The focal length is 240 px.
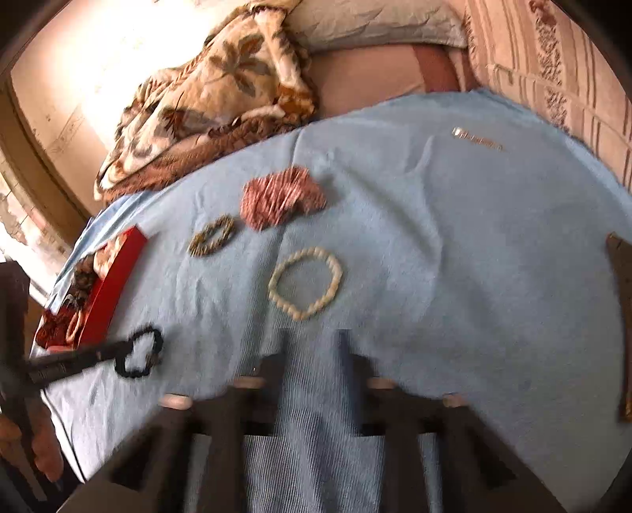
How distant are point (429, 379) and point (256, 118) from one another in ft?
1.743

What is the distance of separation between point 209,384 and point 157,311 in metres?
0.125

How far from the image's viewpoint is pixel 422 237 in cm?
16.7

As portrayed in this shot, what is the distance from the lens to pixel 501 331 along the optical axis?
106 mm

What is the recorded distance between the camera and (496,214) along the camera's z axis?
0.503 ft

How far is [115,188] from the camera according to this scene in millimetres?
588

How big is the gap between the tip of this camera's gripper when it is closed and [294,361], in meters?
0.026

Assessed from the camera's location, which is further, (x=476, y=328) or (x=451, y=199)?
(x=451, y=199)

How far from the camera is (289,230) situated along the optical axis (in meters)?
0.228

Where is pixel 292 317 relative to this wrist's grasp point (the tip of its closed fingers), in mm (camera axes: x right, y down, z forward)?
(-14, -6, 36)

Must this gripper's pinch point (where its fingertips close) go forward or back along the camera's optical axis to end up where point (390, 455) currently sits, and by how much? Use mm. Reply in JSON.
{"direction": "back", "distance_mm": 85}

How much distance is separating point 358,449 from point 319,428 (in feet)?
0.080

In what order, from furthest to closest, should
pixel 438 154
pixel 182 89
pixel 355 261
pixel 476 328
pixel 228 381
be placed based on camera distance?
pixel 182 89, pixel 438 154, pixel 355 261, pixel 228 381, pixel 476 328

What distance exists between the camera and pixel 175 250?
287 mm

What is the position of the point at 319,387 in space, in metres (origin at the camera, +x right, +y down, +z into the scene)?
(0.004, 0.065, 0.128)

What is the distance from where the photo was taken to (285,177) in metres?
0.241

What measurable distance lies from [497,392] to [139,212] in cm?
66.8

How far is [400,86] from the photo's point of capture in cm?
38.2

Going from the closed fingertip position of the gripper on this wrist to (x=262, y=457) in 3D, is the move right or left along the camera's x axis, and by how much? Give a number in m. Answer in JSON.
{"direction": "left", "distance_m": 0.029}

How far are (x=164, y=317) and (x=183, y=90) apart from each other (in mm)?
481

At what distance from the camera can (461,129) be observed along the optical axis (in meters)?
0.239

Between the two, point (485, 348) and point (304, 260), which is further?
point (304, 260)

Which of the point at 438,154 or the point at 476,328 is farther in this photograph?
the point at 438,154

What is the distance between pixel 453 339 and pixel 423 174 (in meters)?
0.170

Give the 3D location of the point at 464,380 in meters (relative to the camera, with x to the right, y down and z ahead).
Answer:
(0.080, 0.056, 0.100)

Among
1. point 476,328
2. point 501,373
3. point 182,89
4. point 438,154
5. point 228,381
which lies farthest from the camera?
point 182,89

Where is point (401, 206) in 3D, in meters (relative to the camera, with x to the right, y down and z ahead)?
(0.078, -0.057, 0.194)
